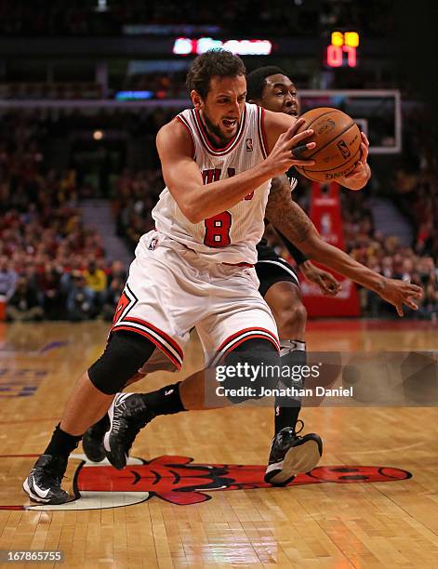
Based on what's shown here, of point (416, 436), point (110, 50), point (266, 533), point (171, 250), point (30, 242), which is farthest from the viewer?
point (110, 50)

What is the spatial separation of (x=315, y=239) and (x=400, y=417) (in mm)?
2223

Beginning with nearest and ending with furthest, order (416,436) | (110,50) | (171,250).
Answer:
(171,250)
(416,436)
(110,50)

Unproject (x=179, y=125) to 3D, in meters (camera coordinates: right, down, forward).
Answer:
(-0.18, -0.72, 4.04)

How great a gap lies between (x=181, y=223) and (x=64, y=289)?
13.7 meters

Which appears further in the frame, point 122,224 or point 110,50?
point 110,50

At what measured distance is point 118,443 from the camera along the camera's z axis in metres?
4.44

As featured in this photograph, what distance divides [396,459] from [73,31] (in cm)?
2429

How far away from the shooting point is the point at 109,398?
3891mm

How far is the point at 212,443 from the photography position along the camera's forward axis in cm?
546

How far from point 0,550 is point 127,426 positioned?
1399 mm

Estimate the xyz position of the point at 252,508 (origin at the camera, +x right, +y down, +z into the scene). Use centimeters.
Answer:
(14, 97, 388)

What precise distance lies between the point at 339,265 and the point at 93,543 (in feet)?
6.45

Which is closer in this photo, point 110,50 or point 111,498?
point 111,498

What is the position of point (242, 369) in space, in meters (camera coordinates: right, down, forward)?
(0.10, 0.38, 4.02)

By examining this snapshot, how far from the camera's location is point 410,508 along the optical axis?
3.83m

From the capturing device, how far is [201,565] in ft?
9.84

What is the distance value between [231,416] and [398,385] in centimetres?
139

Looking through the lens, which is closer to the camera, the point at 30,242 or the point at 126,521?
the point at 126,521

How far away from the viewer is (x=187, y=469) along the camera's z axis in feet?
15.3

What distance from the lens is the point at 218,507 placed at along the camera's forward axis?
153 inches

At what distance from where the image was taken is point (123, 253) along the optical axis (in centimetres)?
2233

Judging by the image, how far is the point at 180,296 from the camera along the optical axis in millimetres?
4035
